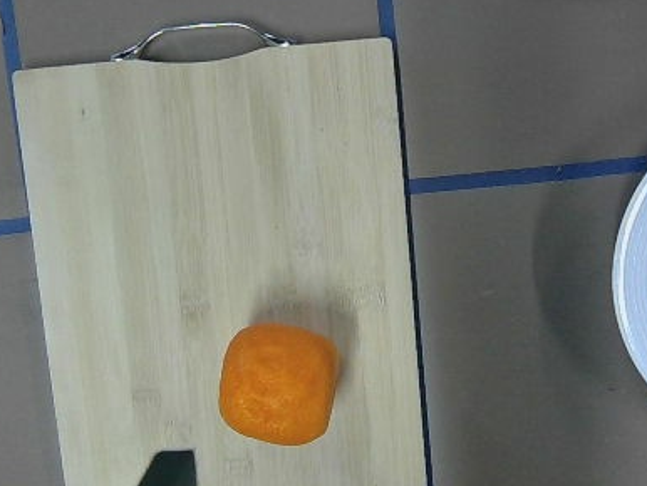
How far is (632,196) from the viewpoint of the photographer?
46.5 cm

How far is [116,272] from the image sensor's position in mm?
528

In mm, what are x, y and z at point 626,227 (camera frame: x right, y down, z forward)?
(185, -10, 466)

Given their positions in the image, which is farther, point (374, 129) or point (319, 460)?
point (319, 460)

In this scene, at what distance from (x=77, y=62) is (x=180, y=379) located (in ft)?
0.729

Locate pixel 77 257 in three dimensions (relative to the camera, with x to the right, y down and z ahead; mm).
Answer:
(-165, 9, 529)

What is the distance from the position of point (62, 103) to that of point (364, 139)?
7.84 inches

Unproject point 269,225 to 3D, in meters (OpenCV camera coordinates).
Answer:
(-0.036, -0.012, 0.514)

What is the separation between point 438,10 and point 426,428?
10.98 inches

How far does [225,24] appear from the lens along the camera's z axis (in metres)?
0.498

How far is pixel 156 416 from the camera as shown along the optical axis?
1.780 feet

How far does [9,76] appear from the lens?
51.9 cm

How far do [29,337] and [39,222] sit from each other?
83 millimetres

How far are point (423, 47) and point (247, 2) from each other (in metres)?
0.117

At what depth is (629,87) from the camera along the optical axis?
48.4 cm

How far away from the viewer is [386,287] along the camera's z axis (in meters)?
0.514

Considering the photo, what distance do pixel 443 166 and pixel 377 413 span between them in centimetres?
17.2

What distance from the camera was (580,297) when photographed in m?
0.509

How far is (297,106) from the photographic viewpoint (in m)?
0.500
